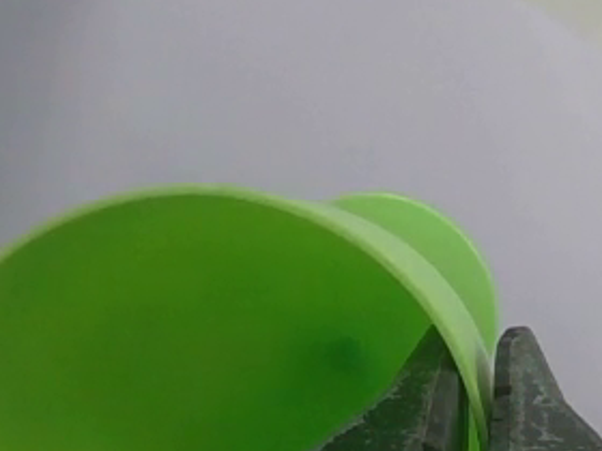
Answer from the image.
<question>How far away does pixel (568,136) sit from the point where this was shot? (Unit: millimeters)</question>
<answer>671 mm</answer>
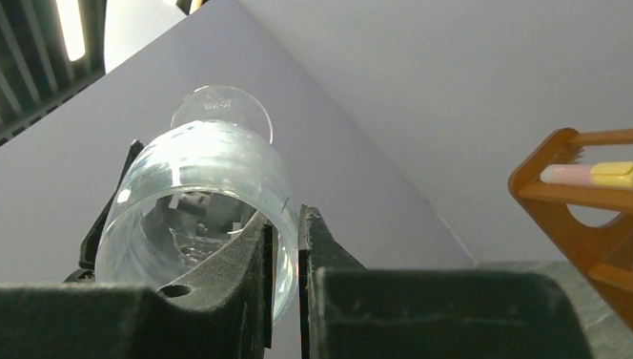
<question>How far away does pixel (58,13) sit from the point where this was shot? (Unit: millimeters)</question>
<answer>2410 mm</answer>
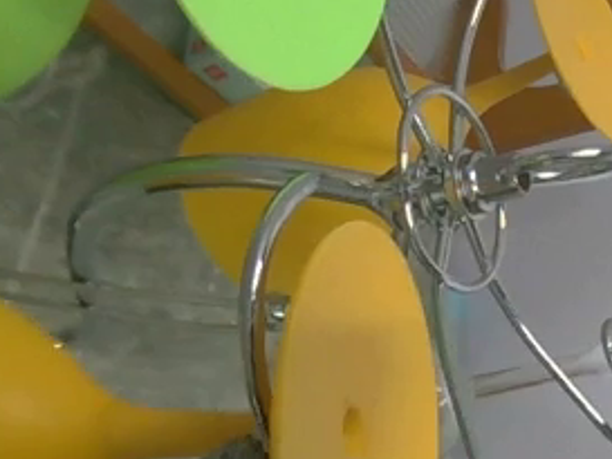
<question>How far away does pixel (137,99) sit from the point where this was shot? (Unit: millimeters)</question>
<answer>640 mm</answer>
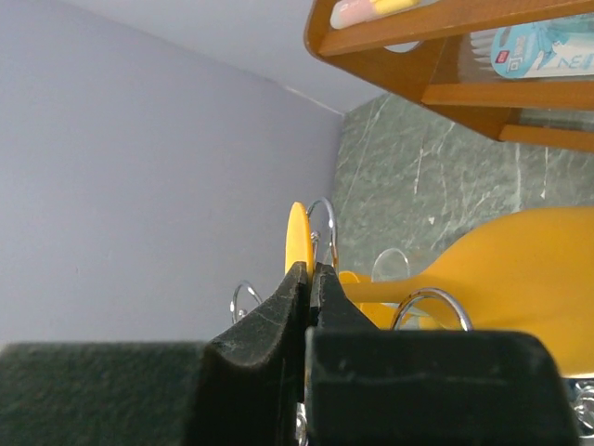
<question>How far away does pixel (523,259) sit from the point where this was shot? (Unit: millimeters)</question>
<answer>156 mm</answer>
